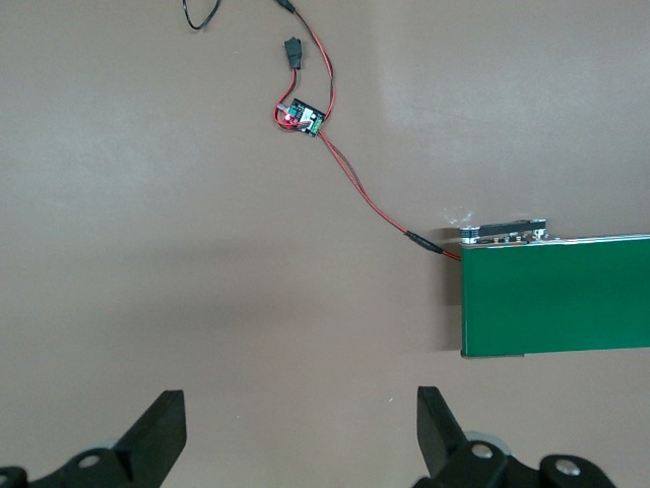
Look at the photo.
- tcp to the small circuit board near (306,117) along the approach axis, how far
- 395 mm along the approach axis.
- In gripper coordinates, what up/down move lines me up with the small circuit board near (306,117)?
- Move 208 mm up.
